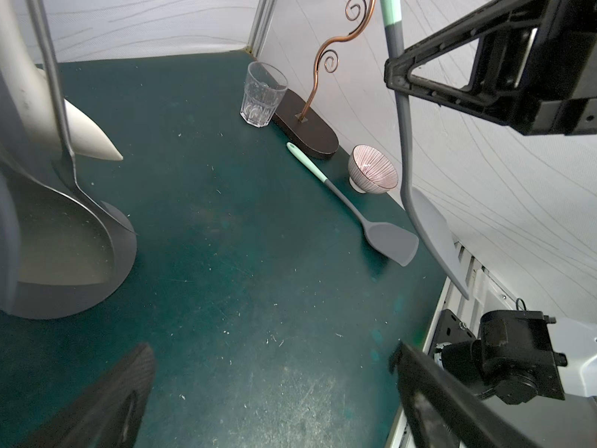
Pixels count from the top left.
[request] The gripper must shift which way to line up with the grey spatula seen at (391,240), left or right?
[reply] Right
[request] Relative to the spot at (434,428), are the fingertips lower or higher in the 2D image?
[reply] Higher
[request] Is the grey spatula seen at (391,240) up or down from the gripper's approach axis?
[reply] Down
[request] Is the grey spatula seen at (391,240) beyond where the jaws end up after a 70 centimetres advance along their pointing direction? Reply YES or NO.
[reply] NO
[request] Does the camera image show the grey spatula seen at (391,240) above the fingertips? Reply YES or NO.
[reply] YES
